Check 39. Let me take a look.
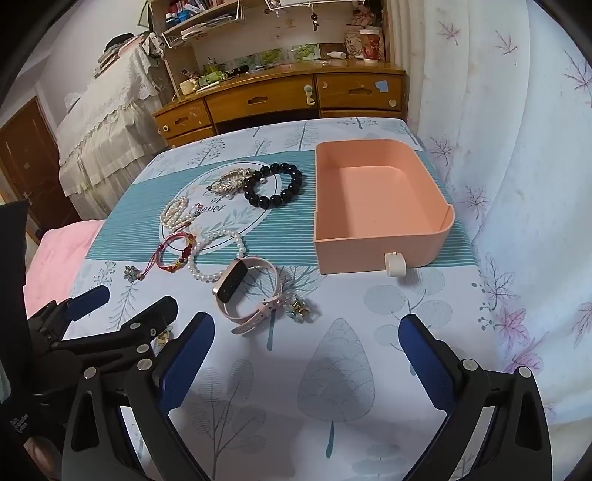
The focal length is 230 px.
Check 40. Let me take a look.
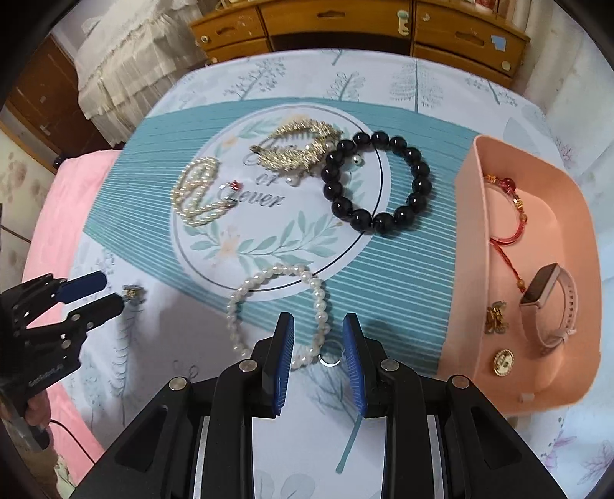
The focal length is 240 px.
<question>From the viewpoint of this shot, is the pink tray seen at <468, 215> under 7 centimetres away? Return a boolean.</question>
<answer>false</answer>
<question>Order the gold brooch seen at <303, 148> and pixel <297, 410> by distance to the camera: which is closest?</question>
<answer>pixel <297, 410></answer>
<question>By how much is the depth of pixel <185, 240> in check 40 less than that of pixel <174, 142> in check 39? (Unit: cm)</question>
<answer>78.3 centimetres</answer>
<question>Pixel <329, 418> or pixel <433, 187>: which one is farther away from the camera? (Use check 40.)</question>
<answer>pixel <433, 187></answer>
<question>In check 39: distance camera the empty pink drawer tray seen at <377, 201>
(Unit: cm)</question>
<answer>approximately 26.1 centimetres</answer>
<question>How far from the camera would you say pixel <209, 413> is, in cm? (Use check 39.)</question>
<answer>approximately 14.8 centimetres</answer>
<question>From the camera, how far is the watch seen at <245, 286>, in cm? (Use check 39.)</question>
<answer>approximately 22.0 centimetres</answer>
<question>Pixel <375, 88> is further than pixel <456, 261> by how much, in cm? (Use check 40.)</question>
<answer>approximately 6.3 centimetres</answer>
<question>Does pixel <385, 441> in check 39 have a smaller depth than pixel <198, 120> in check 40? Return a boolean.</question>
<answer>true</answer>
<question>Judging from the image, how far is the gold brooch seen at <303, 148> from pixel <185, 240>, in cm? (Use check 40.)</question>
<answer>approximately 13.3 centimetres</answer>
